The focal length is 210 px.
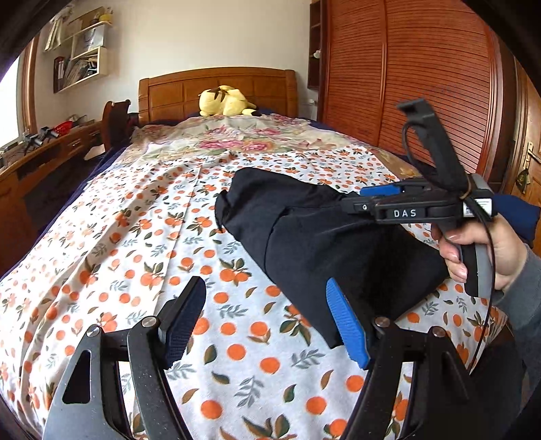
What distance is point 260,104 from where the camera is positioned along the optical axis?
66.39 inches

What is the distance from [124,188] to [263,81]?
5.328ft

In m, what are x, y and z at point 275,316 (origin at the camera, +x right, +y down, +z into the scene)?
(0.006, 0.117, 0.238)

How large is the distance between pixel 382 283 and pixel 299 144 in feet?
2.857

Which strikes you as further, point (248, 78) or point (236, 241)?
point (248, 78)

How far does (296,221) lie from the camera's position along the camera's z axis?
240mm

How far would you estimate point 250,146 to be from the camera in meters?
0.935

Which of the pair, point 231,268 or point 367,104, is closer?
point 231,268

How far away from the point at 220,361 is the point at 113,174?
2.744 feet

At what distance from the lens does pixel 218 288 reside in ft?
0.906

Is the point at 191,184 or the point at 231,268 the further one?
the point at 191,184

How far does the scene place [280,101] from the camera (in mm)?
1732

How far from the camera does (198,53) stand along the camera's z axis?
1356 mm

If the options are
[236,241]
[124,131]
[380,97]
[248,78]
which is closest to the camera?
[236,241]

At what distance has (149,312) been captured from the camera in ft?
0.743

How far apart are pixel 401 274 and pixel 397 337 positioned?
0.234m

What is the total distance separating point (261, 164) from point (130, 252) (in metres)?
0.517

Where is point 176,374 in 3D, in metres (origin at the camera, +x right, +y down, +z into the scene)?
(-0.096, 0.157, 0.157)

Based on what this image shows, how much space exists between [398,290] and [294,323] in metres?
0.146

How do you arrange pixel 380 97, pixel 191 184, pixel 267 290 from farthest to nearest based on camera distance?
1. pixel 380 97
2. pixel 191 184
3. pixel 267 290

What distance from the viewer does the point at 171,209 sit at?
17.76 inches

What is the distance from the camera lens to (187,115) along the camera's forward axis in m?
1.527

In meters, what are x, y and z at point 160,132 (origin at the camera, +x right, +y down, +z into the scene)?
(-0.765, -0.618, 1.239)
